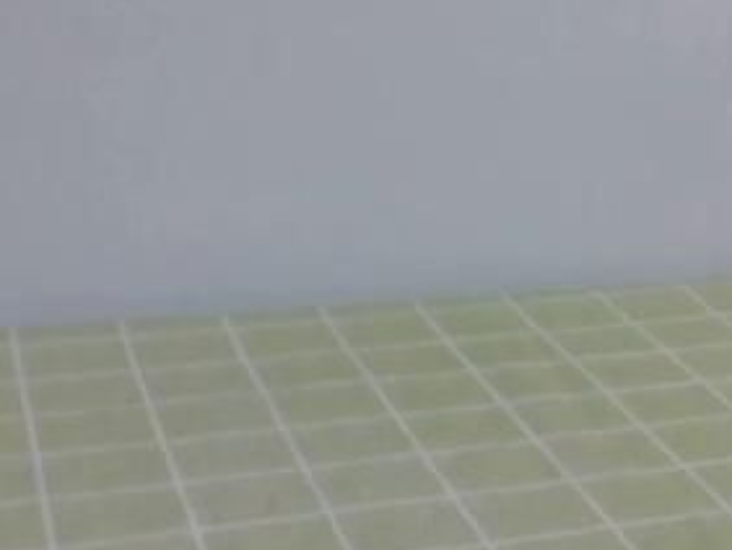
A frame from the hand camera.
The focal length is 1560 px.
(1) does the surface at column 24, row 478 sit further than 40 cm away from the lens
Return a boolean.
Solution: True
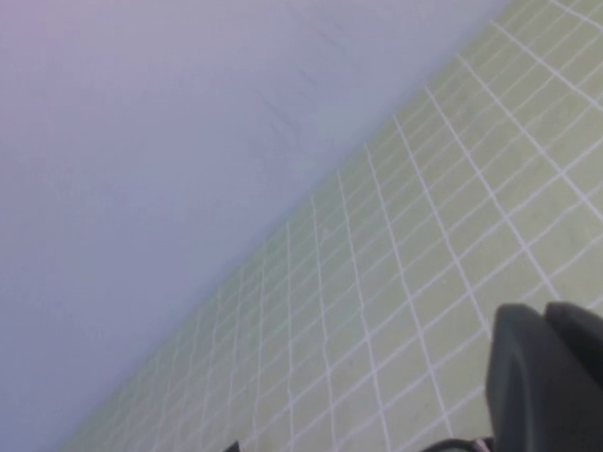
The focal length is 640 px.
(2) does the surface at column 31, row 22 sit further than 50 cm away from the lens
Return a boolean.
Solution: True
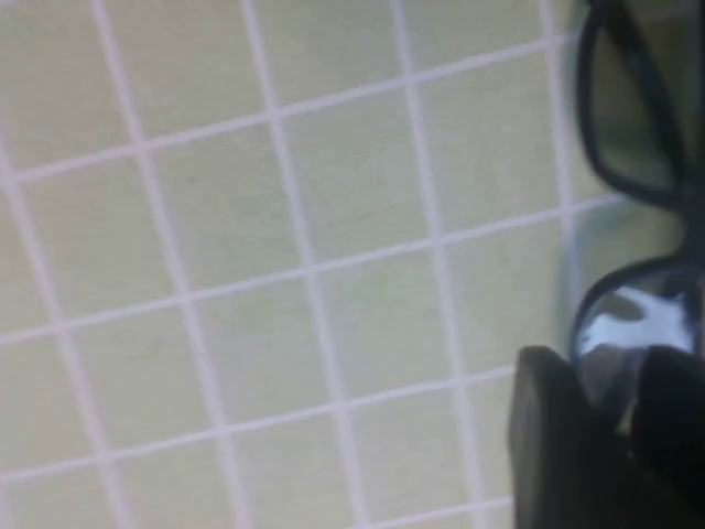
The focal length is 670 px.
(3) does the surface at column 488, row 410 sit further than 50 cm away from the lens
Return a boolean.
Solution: False
